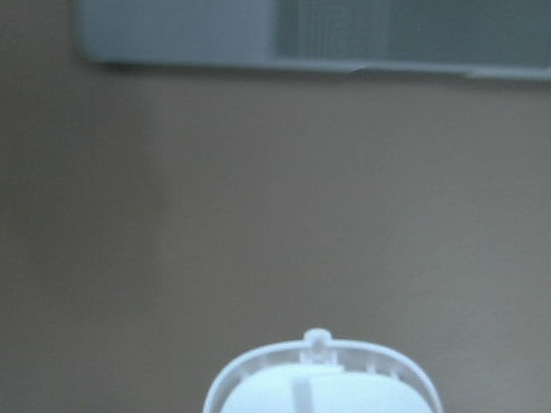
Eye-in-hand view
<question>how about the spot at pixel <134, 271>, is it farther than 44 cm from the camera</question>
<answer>No</answer>
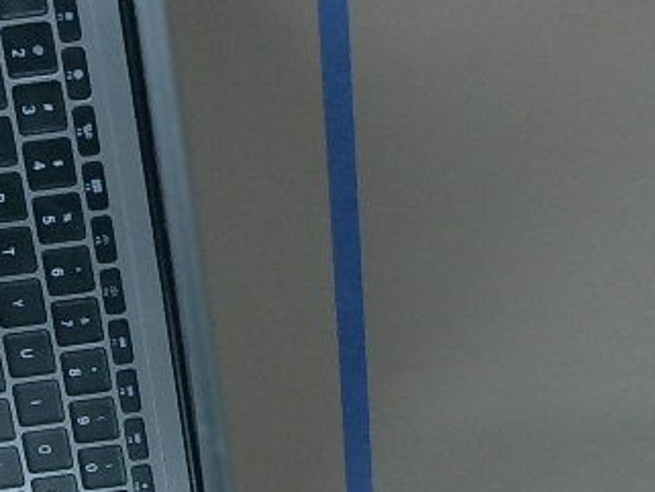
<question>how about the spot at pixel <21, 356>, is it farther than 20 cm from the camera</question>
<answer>Yes</answer>
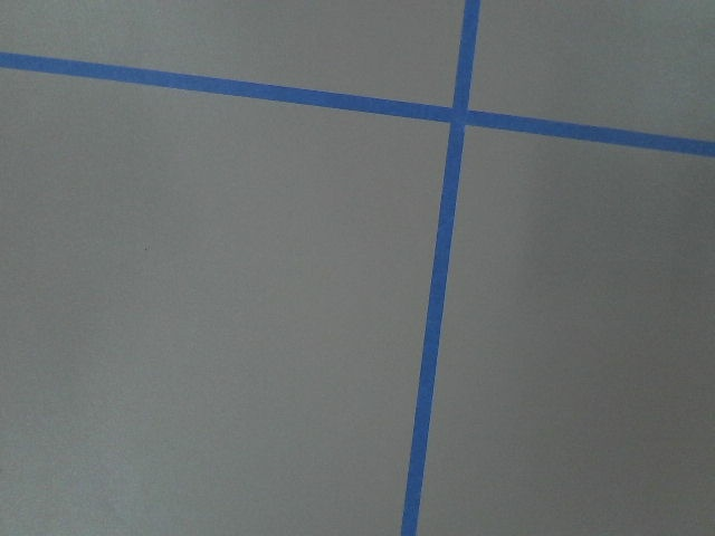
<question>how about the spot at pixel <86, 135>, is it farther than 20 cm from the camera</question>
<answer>Yes</answer>
